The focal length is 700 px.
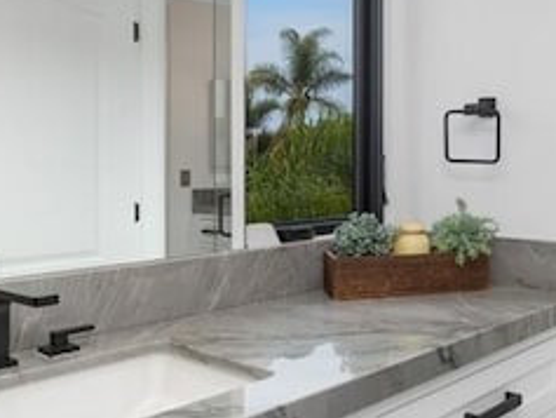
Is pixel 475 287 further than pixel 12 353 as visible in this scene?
Yes

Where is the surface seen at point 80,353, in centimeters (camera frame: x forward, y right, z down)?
(139, -33, 25)

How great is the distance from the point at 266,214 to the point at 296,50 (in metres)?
0.44

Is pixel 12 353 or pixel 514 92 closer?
pixel 12 353

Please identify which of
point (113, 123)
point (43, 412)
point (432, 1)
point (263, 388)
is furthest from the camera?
point (432, 1)

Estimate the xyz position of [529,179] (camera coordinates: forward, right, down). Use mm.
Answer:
(1743, 655, -74)

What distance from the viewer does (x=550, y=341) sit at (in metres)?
1.58

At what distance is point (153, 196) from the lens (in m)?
1.65

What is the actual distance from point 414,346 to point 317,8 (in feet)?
3.42

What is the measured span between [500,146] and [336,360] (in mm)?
865

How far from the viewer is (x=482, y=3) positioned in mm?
1817

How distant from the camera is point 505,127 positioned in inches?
70.2

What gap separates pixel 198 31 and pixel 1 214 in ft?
1.85

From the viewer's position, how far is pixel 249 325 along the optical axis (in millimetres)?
1540

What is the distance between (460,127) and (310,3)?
537 millimetres

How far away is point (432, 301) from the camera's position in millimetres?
1674

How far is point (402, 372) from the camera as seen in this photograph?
119cm

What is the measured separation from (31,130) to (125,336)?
44 cm

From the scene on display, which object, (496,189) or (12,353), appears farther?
(496,189)

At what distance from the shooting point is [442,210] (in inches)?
77.4

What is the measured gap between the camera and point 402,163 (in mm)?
2062

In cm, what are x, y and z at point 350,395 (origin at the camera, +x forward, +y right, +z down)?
(110, 12, 28)

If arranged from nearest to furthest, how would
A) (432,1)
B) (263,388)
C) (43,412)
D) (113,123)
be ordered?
(263,388) < (43,412) < (113,123) < (432,1)
